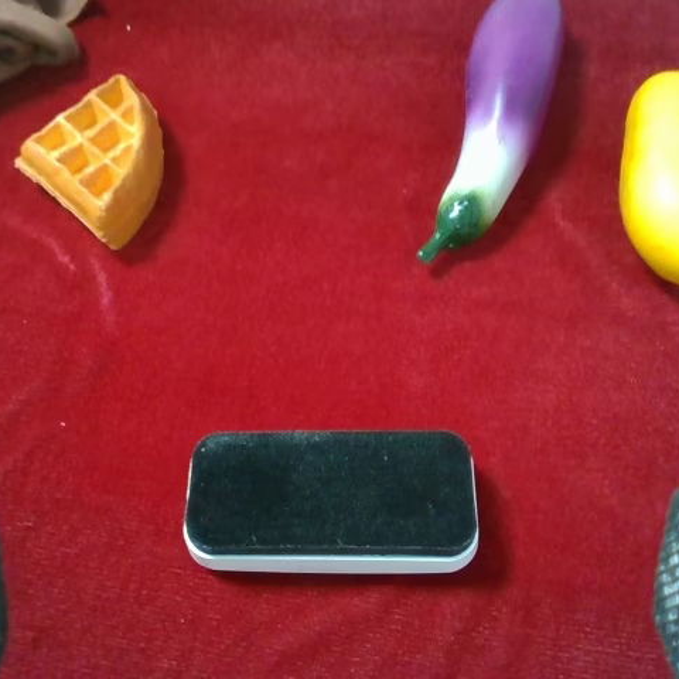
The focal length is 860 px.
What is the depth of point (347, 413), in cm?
42.5
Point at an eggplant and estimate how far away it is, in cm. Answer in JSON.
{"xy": [501, 115], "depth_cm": 46.0}
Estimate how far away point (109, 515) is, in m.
0.41
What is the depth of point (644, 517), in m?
0.39
